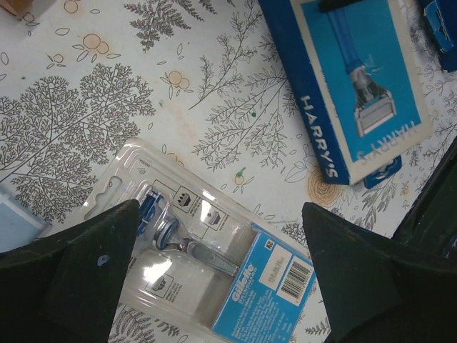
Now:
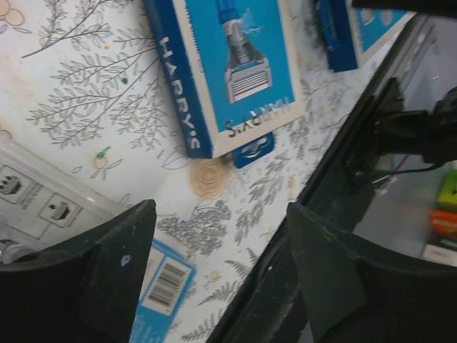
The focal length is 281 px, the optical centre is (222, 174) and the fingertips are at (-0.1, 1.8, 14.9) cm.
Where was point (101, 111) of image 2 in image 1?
[238, 140]
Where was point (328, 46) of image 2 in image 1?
[440, 47]
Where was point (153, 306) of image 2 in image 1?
[285, 297]
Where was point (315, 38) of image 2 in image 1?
[424, 42]
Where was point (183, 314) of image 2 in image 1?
[307, 309]
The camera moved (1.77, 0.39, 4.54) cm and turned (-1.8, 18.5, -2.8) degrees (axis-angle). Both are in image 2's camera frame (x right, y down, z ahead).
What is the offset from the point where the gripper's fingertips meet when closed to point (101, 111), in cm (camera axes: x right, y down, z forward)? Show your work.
Match in image 1: (238, 140)
Lens distortion: small
With the camera's turn undone = (238, 140) rotated by (1.8, -18.5, 2.8) degrees = (147, 128)
Shift in x = 147 − 101 = 46 px
Pixels from centre = 147 − 222 = -75 px
Depth = (focal length × move right − pixels from centre × move ahead) / shift = (281 × 1.77 − (-75) × 4.54) / 46 = (497.37 − (-340.5)) / 46 = 837.87 / 46 = 18.2 cm
Right of the camera ≈ -8.0 cm
Down from the camera ≈ -4.1 cm
From the fingertips = (right, down, depth) − fingertips = (-8.0, -4.1, 18.2) − (-0.1, 1.8, 14.9) = (-7.9, -5.9, 3.3) cm
Between the fingers? no
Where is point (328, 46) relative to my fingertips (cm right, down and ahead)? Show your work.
Match in image 1: (440, 47)
Lens distortion: small
With the camera's turn undone = (440, 47) rotated by (1.8, -18.5, 2.8) degrees = (327, 66)
Shift in y = 66 − 46 = 20 px
Pixels from centre = 66 − 174 = -108 px
Depth = (focal length × move down − pixels from centre × move ahead) / shift = (281 × 0.39 − (-108) × 4.54) / 20 = (109.59 − (-490.32)) / 20 = 599.91 / 20 = 30.0 cm
Right of the camera ≈ 11.4 cm
Down from the camera ≈ -13.8 cm
From the fingertips = (right, down, depth) − fingertips = (11.4, -13.8, 30.0) − (-0.1, 1.8, 14.9) = (11.5, -15.6, 15.1) cm
Between the fingers? no
